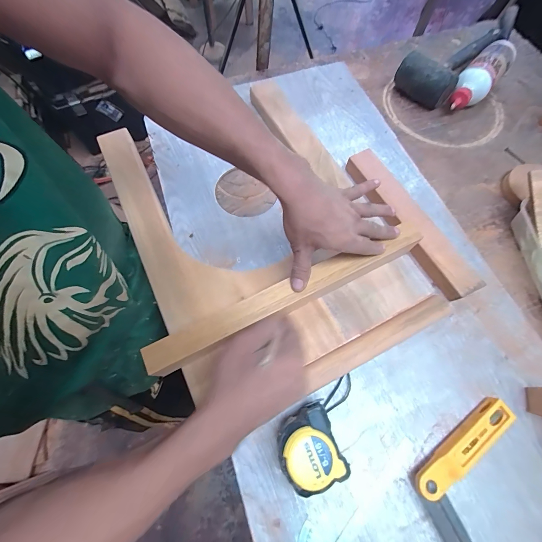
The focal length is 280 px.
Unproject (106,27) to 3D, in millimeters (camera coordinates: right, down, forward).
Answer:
(-145, -214, 243)

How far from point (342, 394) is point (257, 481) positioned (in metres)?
0.15

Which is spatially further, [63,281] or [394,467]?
[394,467]

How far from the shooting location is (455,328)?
42.7 centimetres

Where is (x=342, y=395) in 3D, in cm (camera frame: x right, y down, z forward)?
(10.0, 17.3, 38.5)

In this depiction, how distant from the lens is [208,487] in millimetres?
1077

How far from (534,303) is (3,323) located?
68.7 cm

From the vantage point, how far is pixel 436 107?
0.61 metres

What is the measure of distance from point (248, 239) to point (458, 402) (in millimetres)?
396

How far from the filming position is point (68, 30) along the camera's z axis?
24.1cm

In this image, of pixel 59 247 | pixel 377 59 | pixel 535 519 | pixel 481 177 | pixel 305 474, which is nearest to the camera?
pixel 59 247

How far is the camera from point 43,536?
0.20 metres

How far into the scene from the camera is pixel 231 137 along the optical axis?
273 millimetres

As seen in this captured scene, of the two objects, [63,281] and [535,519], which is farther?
[535,519]

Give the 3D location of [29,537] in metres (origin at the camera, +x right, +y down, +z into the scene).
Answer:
(-0.175, 0.193, 0.202)

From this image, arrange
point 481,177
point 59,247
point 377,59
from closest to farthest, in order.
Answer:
point 59,247 < point 481,177 < point 377,59

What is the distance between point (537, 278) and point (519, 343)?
0.12 m

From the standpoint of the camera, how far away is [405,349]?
16.15 inches

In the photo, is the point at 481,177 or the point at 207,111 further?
the point at 481,177

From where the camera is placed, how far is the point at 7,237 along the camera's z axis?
0.22 m

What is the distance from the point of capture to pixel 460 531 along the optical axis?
0.33m

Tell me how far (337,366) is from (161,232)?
1.106ft

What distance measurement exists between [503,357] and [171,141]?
69.3cm
